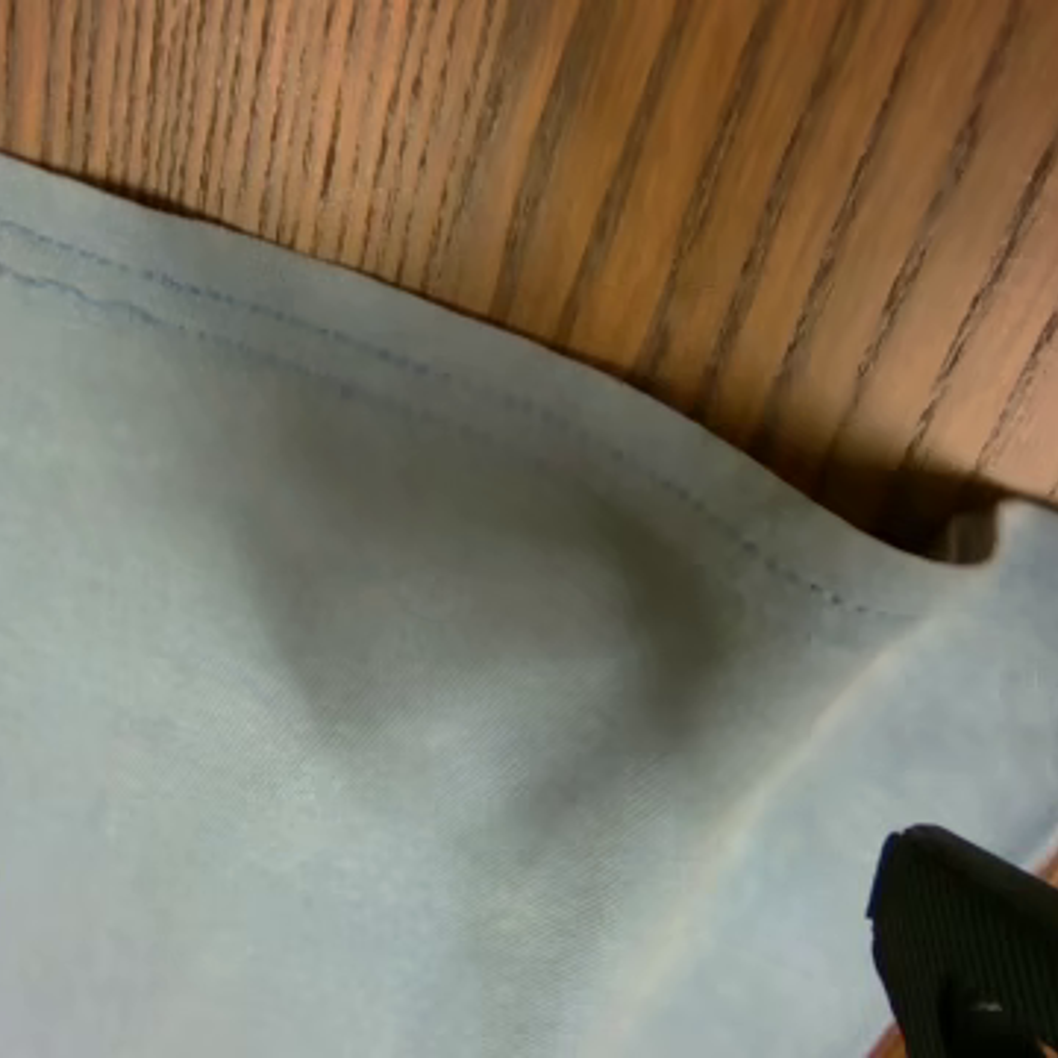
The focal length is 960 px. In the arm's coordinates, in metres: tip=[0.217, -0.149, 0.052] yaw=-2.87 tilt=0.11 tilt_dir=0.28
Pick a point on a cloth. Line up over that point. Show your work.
Cloth: pixel (54, 527)
Where the gripper would land: (469, 583)
Offset right in the picture ≈ -0.069 m
Offset up in the picture ≈ 0.006 m
Picture right, in the arm's axes = (cos(yaw), sin(yaw)) = (cos(-2.87), sin(-2.87)) = (-0.963, -0.268)
Picture up, in the arm's axes = (-sin(yaw), cos(yaw)) = (0.268, -0.963)
Move = offset right × picture right + offset up × picture up = -0.069 × (-0.963, -0.268) + 0.006 × (0.268, -0.963) = (0.068, 0.013) m
Target = tip + move = (0.217, -0.149) + (0.068, 0.013) = (0.285, -0.136) m
Length of the move = √(0.068² + 0.013²) = 0.069 m
Lined up before the move (within 0.02 m)? 0.069 ≥ 0.02, so no
